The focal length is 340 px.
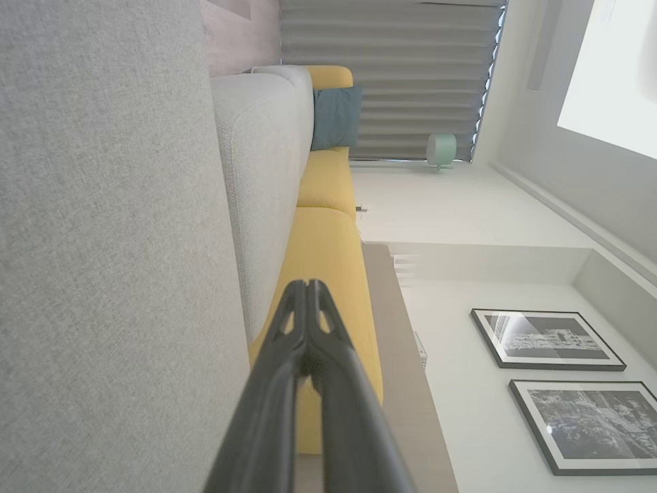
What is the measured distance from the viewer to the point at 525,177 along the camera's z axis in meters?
3.346

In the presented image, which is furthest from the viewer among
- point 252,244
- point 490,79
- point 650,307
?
point 490,79

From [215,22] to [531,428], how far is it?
2.139 m

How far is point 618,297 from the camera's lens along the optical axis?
1948 millimetres

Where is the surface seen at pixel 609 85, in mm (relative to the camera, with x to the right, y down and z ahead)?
(1945, -1114, 2402)

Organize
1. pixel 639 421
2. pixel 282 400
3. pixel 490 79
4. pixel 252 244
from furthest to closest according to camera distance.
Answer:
pixel 490 79 > pixel 639 421 > pixel 252 244 > pixel 282 400

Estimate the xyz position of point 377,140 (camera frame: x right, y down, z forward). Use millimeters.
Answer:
(530, -1159, 3769)

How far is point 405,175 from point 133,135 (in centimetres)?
337.2

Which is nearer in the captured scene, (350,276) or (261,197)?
(261,197)

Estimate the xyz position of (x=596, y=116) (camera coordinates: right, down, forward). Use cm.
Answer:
(193.0, -93.6, 250.9)

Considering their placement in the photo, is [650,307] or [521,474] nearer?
[521,474]

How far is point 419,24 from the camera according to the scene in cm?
327.8

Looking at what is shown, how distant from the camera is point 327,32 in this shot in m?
3.264

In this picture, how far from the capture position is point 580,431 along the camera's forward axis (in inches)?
52.38

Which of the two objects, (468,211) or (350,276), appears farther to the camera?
(468,211)

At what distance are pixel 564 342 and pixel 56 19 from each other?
7.294 ft

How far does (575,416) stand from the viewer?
1.388m

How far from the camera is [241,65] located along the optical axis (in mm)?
1853

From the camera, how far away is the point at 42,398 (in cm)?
13.7

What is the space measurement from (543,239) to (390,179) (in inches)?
55.77

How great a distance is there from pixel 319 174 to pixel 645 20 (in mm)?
2256

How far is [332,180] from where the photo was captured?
2136 mm

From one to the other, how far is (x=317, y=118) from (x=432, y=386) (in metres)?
2.079
